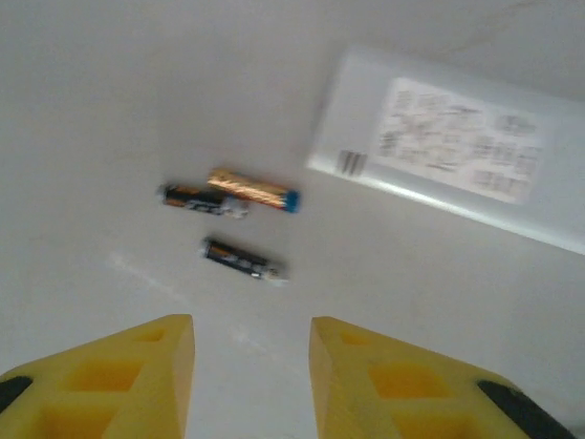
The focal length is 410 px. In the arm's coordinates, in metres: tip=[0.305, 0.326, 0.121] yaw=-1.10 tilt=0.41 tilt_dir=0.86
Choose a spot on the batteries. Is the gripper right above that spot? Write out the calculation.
Batteries: pixel (241, 262)
Where the gripper would land: (288, 241)
Offset right in the image ≈ -0.021 m
Offset up in the image ≈ -0.010 m
Image right, in the arm's axes = (cos(yaw), sin(yaw)) = (cos(-1.10), sin(-1.10)) = (0.454, -0.891)
Image up, in the arm's axes = (-sin(yaw), cos(yaw)) = (0.891, 0.454)
Move = offset right · image right + offset up · image up = -0.021 · (0.454, -0.891) + (-0.010) · (0.891, 0.454) = (-0.018, 0.014) m
New position = tip + move = (0.305, 0.326) + (-0.018, 0.014) = (0.287, 0.340) m
Length of the move = √((-0.018)² + 0.014²) = 0.023 m
Lined up (within 0.02 m)? 0.023 ≥ 0.02, so no
